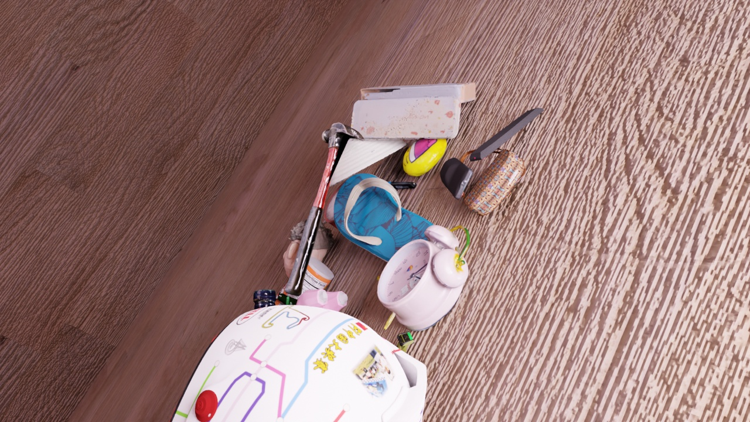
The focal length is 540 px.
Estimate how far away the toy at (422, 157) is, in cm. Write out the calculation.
Edge pixels: (408, 175), (445, 139)
True size across the view ~ 9.1 cm
Apparent size = sqrt((445 - 408)**2 + (175 - 139)**2) = 52 px
Depth = focal length * true size / apparent size = 540 * 9.1 / 52 = 94.5 cm
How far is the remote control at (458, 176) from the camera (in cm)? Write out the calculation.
Edge pixels: (462, 161), (447, 189)
True size across the view ~ 4.6 cm
Apparent size = sqrt((462 - 447)**2 + (189 - 161)**2) = 32 px
Depth = focal length * true size / apparent size = 540 * 4.6 / 32 = 77.6 cm
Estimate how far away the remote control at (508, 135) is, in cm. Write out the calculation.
Edge pixels: (470, 161), (541, 108)
True size across the view ~ 12.4 cm
Apparent size = sqrt((541 - 470)**2 + (161 - 108)**2) = 89 px
Depth = focal length * true size / apparent size = 540 * 12.4 / 89 = 75.2 cm
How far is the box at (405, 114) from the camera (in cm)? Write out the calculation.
Edge pixels: (354, 102), (474, 99)
True size across the view ~ 21.9 cm
Apparent size = sqrt((474 - 354)**2 + (102 - 99)**2) = 120 px
Depth = focal length * true size / apparent size = 540 * 21.9 / 120 = 98.5 cm
